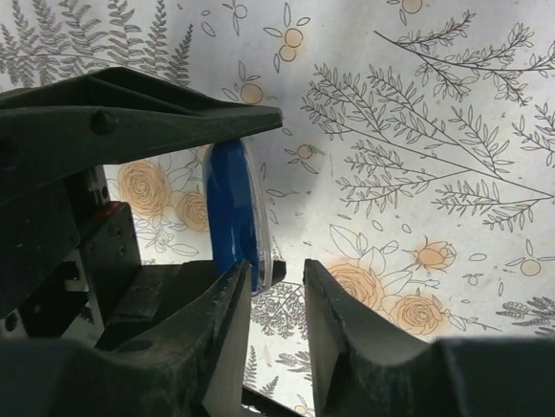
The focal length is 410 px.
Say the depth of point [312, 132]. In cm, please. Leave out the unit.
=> 22.5
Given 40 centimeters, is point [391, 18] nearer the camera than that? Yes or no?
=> Yes
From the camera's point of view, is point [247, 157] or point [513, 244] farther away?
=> point [513, 244]
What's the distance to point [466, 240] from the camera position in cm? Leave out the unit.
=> 21.7
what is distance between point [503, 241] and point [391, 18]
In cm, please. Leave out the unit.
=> 12.5
